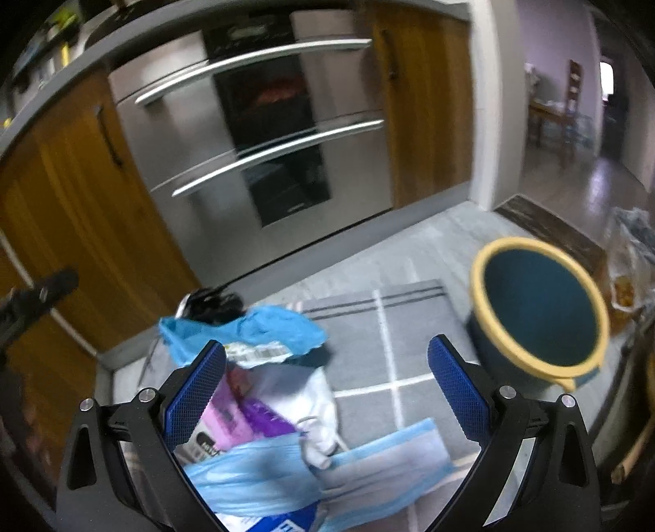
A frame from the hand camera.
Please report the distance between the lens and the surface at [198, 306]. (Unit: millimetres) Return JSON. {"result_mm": 286}
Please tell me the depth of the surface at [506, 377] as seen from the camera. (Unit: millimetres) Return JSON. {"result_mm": 244}
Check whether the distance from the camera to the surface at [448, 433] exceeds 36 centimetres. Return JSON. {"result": false}
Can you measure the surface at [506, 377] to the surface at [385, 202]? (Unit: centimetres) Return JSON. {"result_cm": 58.4}
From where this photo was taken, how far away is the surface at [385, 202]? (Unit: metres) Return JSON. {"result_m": 0.714}
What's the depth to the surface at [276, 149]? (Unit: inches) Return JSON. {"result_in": 17.9}
